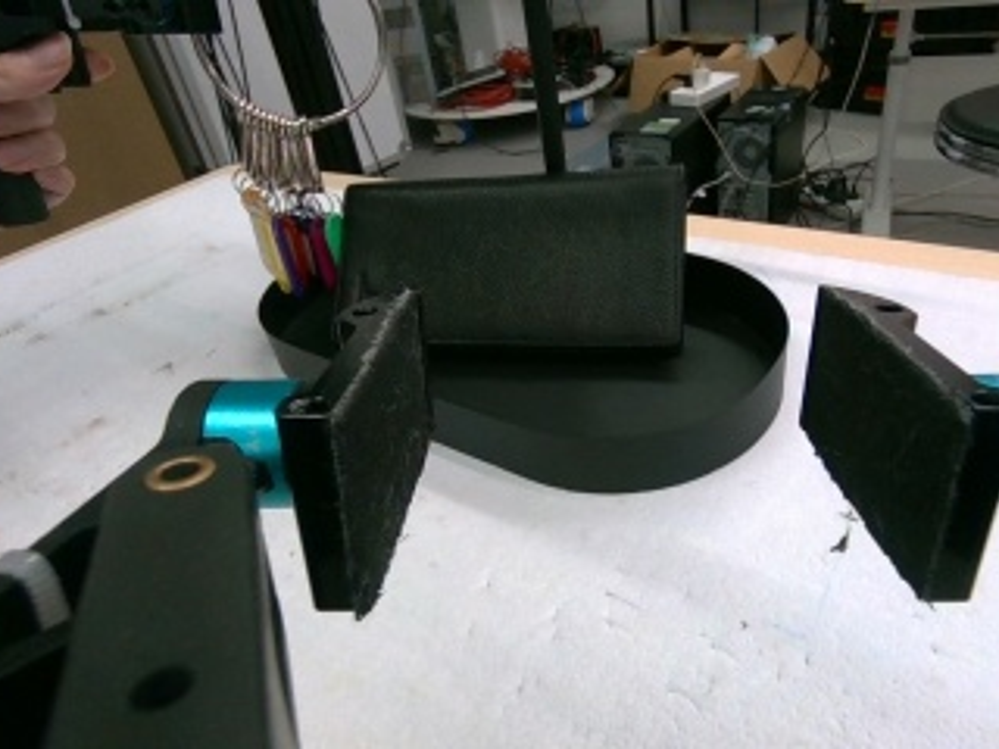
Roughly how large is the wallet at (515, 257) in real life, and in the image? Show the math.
Real size ≈ 18.1 cm
Edge pixels: (344, 257), (682, 257)
Size in the image = 682 − 344 = 338 px
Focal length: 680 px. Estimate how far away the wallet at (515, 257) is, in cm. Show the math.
Distance from the camera = focal length × real size / size in the image = 680 × 18.1 / 338 = 36.4 cm
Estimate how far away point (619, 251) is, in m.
0.330
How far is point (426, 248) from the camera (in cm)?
35.8
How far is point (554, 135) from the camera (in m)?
0.347
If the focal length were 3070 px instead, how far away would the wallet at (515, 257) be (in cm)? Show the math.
Distance from the camera = focal length × real size / size in the image = 3070 × 18.1 / 338 = 164.4 cm
